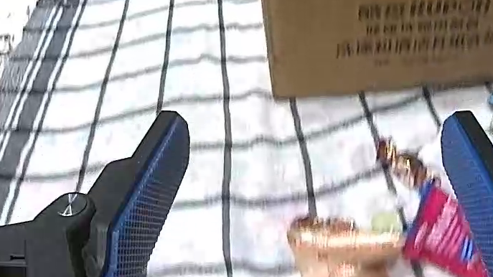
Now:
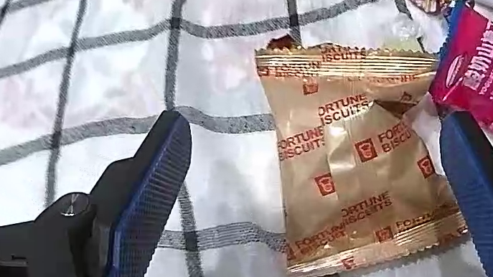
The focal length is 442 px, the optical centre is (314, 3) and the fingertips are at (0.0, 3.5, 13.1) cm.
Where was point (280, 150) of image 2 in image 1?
out of view
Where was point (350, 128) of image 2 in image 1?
out of view
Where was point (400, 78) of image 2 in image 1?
[381, 246]
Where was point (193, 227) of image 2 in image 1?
out of view
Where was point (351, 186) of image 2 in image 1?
out of view
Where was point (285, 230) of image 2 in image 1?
out of view
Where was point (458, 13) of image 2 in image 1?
[427, 193]
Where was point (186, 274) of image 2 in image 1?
out of view
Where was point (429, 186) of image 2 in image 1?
out of view
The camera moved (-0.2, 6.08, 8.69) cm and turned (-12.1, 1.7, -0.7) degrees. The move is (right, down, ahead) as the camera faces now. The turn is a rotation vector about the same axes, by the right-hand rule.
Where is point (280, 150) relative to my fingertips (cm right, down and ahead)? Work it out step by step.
Match in image 1: out of view, so can't triangulate
Depth by eye ≈ 14.4 cm
Right of the camera ≈ -1.1 cm
Down from the camera ≈ 5.0 cm
Offset = (right, down, depth) - fingertips = (-1.1, 5.0, 14.4) - (0.0, 3.5, 13.1) = (-1.1, 1.5, 1.3) cm
If I closed now, would that point be between the fingertips? no
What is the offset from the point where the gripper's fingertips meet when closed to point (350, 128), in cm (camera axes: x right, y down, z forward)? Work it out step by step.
Match in image 1: out of view, so can't triangulate
Depth by eye ≈ 13.7 cm
Right of the camera = (x - centre x) · depth / focal length = (350 - 314) · 13.7 / 442 = 1.1 cm
Down from the camera = (y - centre y) · depth / focal length = (128 - 3) · 13.7 / 442 = 3.9 cm
Offset = (right, down, depth) - fingertips = (1.1, 3.9, 13.7) - (0.0, 3.5, 13.1) = (1.1, 0.4, 0.6) cm
If I closed now, would that point be between the fingertips? yes
